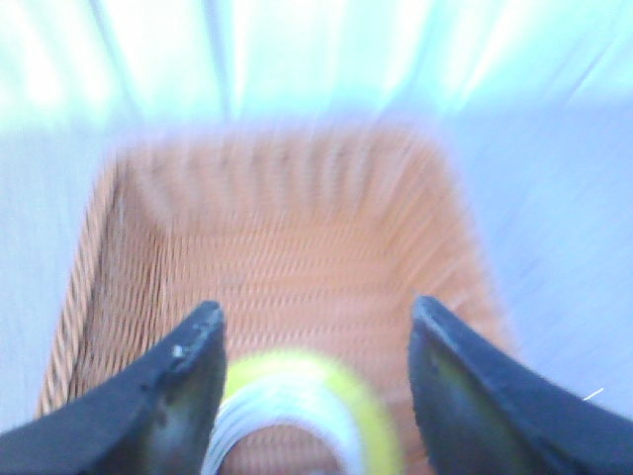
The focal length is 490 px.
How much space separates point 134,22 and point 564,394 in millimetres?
400

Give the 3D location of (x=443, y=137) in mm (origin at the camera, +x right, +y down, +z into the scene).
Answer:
(118, -75, 457)

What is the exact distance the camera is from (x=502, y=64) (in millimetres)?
443

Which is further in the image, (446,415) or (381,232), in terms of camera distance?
(381,232)

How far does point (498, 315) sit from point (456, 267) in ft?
0.12

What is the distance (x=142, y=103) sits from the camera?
0.45 meters

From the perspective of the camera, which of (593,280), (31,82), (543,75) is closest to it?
(593,280)

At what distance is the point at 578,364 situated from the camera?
330mm

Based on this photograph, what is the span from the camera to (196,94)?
446mm

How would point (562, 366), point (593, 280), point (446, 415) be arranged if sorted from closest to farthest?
point (446, 415)
point (562, 366)
point (593, 280)

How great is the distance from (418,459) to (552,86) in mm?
366

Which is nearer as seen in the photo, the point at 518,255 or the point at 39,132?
the point at 518,255

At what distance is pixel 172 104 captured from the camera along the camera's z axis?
452mm

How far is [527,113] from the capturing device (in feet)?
1.58

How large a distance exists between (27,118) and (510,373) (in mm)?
486

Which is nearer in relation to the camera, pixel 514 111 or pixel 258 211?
pixel 258 211

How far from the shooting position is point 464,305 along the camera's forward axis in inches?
11.19

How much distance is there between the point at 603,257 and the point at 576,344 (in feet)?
0.28

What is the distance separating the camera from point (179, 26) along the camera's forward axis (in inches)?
15.29

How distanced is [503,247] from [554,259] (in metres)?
0.04

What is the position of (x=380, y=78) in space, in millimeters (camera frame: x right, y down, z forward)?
(59, -129, 455)

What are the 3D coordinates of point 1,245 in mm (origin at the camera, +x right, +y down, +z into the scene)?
(-235, 21, 367)

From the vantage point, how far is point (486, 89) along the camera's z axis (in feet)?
1.54
